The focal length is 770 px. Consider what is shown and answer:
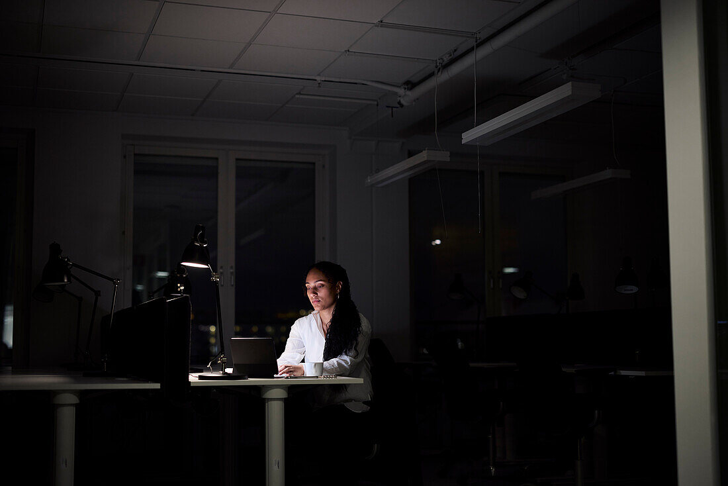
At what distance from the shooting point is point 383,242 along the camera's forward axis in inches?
281

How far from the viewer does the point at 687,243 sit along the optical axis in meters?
2.82

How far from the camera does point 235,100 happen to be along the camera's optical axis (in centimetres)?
629

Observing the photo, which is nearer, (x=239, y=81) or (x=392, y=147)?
(x=239, y=81)

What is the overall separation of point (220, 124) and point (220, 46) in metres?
1.89

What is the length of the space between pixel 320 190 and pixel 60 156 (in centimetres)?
230

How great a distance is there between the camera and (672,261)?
2.90 m

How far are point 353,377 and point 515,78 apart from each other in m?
2.82

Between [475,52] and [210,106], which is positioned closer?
[475,52]

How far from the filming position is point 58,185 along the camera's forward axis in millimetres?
6414

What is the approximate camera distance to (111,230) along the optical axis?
21.4 feet

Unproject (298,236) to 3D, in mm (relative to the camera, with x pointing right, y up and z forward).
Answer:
(-614, 59, 7246)

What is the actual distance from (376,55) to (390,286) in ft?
8.23

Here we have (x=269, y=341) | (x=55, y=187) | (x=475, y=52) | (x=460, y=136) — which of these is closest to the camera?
(x=269, y=341)

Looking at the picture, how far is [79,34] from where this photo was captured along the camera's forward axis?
15.8ft

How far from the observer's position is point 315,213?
7.30m

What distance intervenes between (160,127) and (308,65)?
189 centimetres

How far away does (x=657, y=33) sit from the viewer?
4953 millimetres

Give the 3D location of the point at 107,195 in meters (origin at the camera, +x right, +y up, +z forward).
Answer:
(-2.18, 0.40, 6.54)

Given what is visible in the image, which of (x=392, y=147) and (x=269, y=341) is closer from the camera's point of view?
(x=269, y=341)

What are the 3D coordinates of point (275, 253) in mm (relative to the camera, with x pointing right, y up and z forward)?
(-819, -95, 7129)

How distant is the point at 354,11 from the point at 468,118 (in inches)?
104

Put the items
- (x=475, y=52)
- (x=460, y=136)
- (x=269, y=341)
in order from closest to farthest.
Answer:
(x=269, y=341) → (x=475, y=52) → (x=460, y=136)
